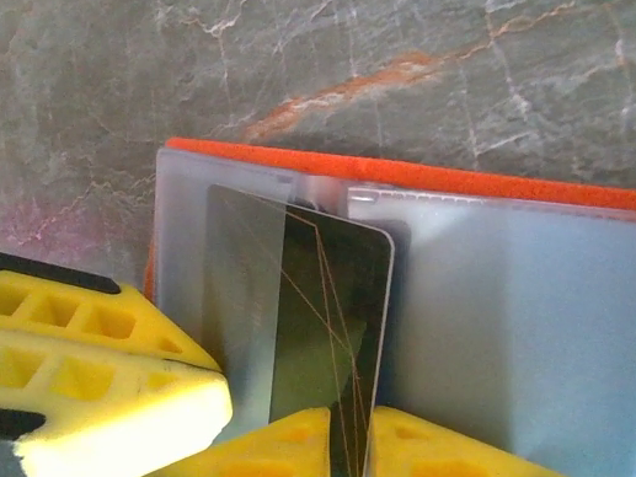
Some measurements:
How far is the point at (81,27) located from the card at pixel (310,316)?
Answer: 5.4 inches
The wallet at pixel (444,180) — depth?
Answer: 3.3 inches
What distance separates the card at pixel (310,316) from the camera?
Answer: 3.7 inches
What's the distance to the point at (81,27) from the camera position?
Answer: 6.6 inches
I want to know how far the point at (577,264) is from the wallet at pixel (444,180).
Answer: 1.0 inches
